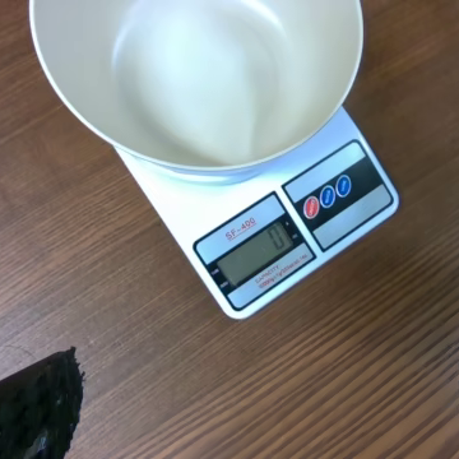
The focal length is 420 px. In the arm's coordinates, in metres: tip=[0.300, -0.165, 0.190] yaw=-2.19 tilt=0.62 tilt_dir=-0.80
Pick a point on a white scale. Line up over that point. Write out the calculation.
White scale: pixel (260, 228)
Where the gripper would land: (245, 321)
Offset right in the picture ≈ 0.010 m
Offset up in the picture ≈ 0.062 m
Picture right, in the arm's axes = (cos(yaw), sin(yaw)) = (cos(-2.19), sin(-2.19)) = (-0.580, -0.814)
Picture up, in the arm's axes = (-sin(yaw), cos(yaw)) = (0.814, -0.580)
Move = offset right × picture right + offset up × picture up = 0.010 × (-0.580, -0.814) + 0.062 × (0.814, -0.580) = (0.045, -0.044) m
Goal = tip + move = (0.300, -0.165) + (0.045, -0.044) = (0.345, -0.209) m
Distance to move = √(0.045² + (-0.044)²) = 0.063 m
Lined up already (within 0.02 m)? 0.063 ≥ 0.02, so no
